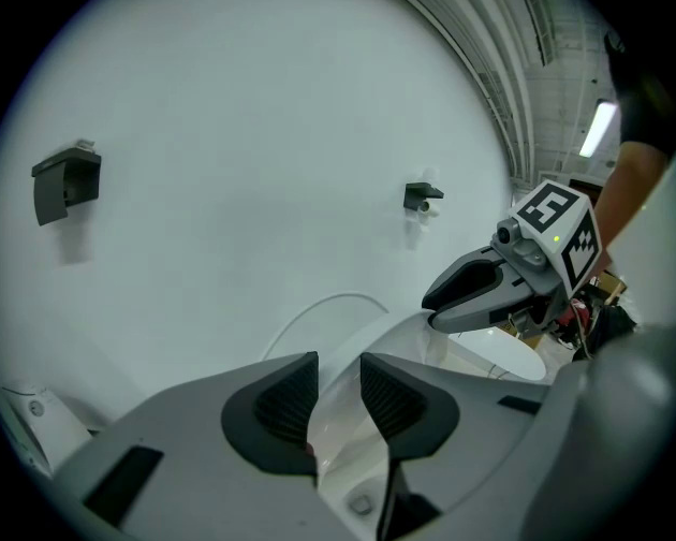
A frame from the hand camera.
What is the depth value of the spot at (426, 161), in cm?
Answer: 61.6 cm
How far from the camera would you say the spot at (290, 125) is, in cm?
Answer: 32.1 cm
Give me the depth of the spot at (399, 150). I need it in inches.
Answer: 20.6 in
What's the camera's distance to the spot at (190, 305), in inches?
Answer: 12.7 in
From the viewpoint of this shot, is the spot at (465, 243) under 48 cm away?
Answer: no
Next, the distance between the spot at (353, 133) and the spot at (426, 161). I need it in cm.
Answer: 42.3 cm
